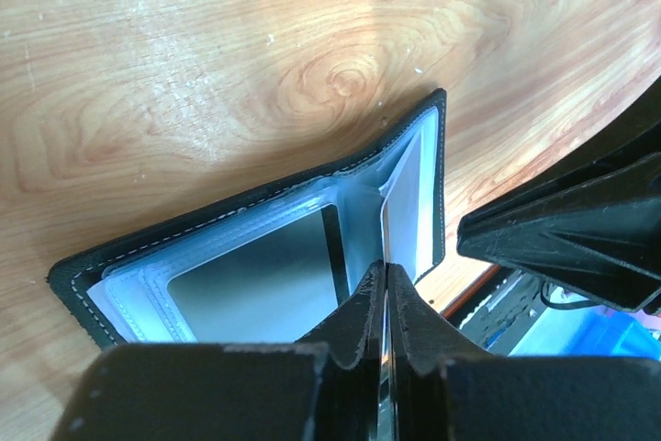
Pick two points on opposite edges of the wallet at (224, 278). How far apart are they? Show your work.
True span ≈ 15.1 cm
Edge pixels: (94, 338), (442, 180)
Span in the image = sqrt((442 - 94)^2 + (338 - 180)^2) = 382 px
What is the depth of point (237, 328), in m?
0.140
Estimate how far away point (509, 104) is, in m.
0.233
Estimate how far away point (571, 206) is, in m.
0.145
